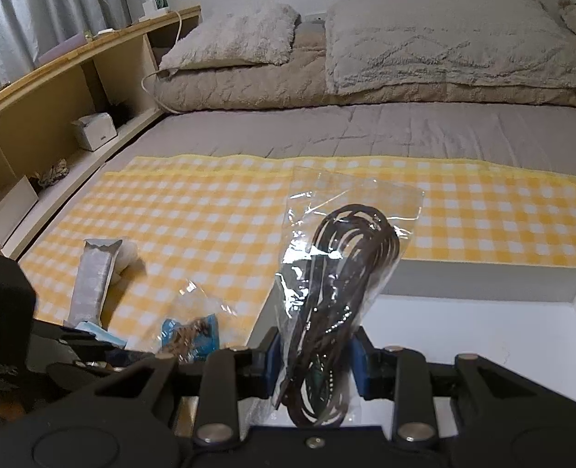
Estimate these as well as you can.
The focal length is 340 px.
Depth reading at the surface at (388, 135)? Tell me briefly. Looks like 61.4 cm.
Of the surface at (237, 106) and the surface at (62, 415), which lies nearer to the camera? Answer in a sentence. That would be the surface at (62, 415).
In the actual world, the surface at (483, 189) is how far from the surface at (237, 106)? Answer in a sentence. That's roughly 65.2 cm.
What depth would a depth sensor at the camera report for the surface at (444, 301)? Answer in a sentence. That's 31.4 cm.
